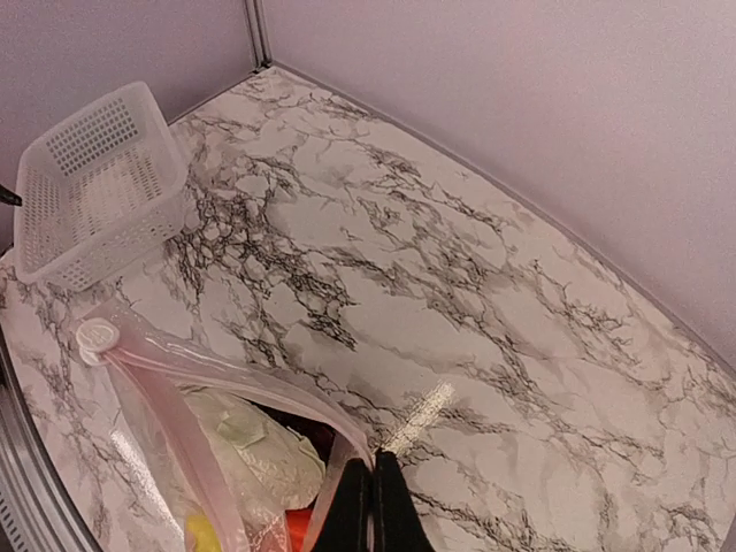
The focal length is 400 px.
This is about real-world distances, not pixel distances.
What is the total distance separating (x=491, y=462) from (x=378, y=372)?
157 mm

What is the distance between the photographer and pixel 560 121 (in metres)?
0.43

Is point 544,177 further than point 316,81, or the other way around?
point 316,81

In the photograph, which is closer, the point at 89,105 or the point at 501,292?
the point at 501,292

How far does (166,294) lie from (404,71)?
47.9 centimetres

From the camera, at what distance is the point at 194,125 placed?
2.127 feet

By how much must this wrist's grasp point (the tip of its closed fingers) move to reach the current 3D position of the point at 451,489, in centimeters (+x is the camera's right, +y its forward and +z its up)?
(9.3, 25.8, -16.6)

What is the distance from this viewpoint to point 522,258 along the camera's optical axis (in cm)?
49.0

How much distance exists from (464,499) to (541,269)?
0.983 feet

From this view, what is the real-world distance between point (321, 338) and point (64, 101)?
614mm

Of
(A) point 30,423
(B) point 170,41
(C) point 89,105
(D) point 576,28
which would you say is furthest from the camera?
(B) point 170,41

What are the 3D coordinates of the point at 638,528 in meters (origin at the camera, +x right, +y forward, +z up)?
(0.318, 0.305, -0.290)

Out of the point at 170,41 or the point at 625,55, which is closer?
the point at 625,55

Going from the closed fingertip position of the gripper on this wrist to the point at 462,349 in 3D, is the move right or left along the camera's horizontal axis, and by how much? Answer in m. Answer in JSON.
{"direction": "right", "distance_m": 0.116}

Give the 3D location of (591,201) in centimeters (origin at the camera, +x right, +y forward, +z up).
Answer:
(31.7, 46.9, 9.6)

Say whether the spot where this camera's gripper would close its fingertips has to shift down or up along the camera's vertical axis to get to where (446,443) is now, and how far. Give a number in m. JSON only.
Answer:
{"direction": "down", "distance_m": 0.124}

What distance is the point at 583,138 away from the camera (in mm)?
421

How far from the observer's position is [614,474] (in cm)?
34.2

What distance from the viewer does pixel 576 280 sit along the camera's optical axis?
473mm

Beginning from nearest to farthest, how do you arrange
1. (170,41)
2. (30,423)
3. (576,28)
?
1. (576,28)
2. (30,423)
3. (170,41)

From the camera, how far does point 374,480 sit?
8.2 cm

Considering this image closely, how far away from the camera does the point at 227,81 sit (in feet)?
2.55

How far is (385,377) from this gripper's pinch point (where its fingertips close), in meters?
0.33

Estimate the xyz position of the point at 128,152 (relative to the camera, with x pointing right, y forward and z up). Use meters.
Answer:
(-0.419, 0.617, 0.218)

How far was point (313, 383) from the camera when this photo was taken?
16.26 inches

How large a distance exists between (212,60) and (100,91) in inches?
9.85

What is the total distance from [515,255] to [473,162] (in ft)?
0.57
